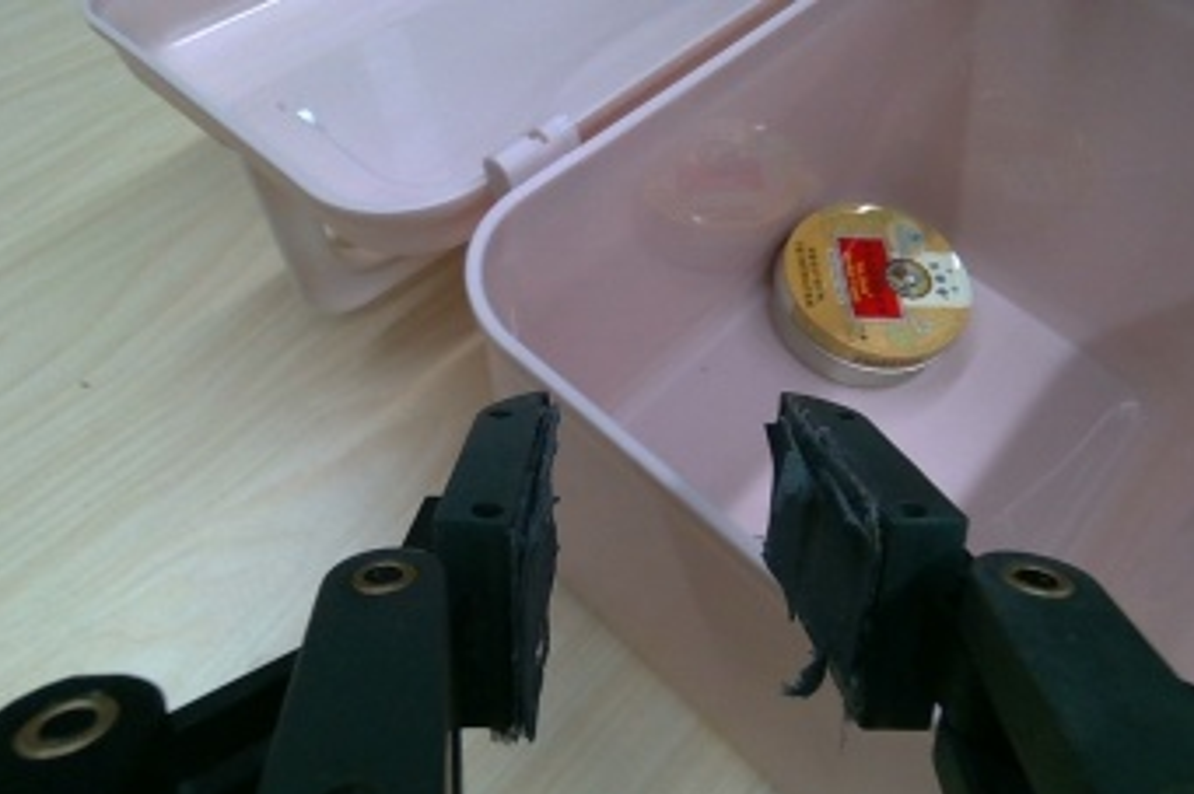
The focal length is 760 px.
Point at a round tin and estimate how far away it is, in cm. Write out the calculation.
Location: (873, 295)
Endpoints: (782, 253), (951, 338)
Size in the image = √((951 − 782)² + (338 − 253)²) = 189 px
Physical size ≈ 6.6 cm
Depth = focal length × physical size / size in the image = 760 × 6.6 / 189 = 26.5 cm
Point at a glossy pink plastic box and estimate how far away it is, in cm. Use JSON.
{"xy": [1104, 134], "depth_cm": 24.1}
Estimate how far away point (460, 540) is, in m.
0.075
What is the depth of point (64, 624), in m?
0.228
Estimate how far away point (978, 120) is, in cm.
26.5
